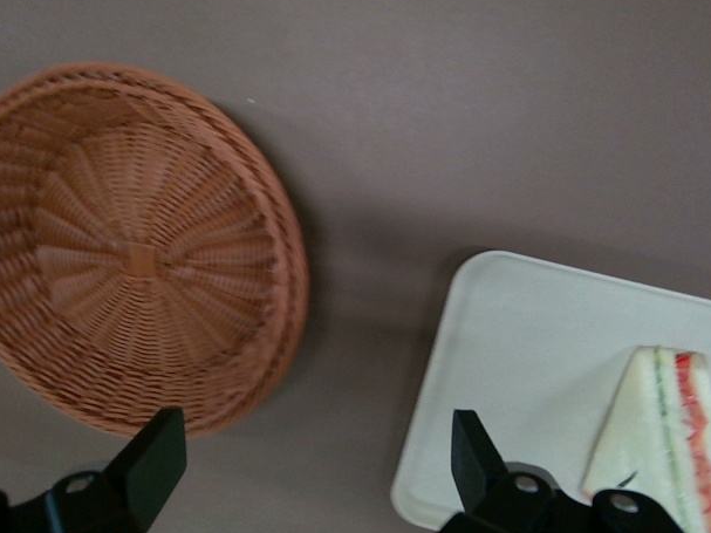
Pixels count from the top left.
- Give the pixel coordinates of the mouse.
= not in frame
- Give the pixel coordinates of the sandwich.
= [663, 432]
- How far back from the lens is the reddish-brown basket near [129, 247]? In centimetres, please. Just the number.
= 38.2
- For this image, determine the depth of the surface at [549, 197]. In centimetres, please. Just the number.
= 34.0
